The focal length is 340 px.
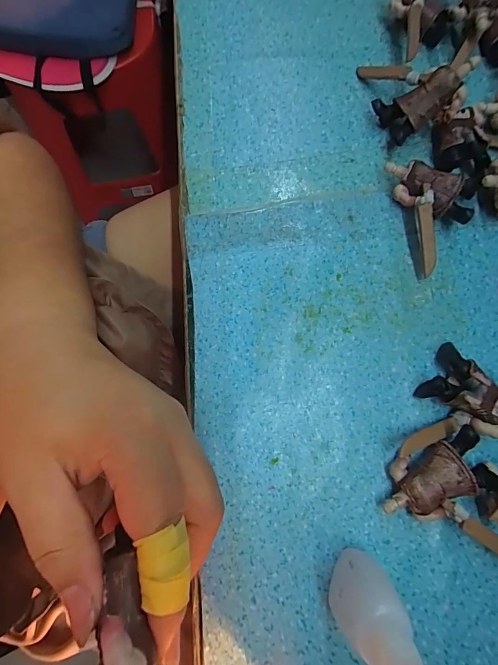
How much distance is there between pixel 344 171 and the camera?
23.6 centimetres

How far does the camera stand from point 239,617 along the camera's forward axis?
0.179 meters

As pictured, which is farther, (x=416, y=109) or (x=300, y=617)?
(x=416, y=109)

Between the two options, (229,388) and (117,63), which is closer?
(229,388)

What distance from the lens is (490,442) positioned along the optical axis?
19.9cm

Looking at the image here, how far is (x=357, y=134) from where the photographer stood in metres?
0.241

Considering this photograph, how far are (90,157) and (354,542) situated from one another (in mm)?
1228

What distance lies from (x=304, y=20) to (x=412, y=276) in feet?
0.716

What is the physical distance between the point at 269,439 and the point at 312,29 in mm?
304

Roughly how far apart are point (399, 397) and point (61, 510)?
0.181 metres

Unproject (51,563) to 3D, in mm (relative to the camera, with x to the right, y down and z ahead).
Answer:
(-68, 79, 115)

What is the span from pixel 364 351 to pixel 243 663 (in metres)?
0.180

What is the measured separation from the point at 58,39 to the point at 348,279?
0.646 m

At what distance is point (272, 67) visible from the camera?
0.253 m

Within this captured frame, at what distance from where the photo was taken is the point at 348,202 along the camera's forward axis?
9.02 inches

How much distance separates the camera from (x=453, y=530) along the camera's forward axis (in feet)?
0.617

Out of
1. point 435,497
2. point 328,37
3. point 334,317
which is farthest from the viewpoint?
point 328,37

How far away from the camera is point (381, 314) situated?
21.5 cm

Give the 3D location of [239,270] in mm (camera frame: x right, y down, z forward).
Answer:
(-7, -41, 222)

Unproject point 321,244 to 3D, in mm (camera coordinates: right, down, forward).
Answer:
(48, -58, 224)

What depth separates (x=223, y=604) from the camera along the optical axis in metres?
0.181

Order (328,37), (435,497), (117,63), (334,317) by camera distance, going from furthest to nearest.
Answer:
(117,63) > (328,37) > (334,317) > (435,497)

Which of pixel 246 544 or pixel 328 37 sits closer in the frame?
pixel 246 544
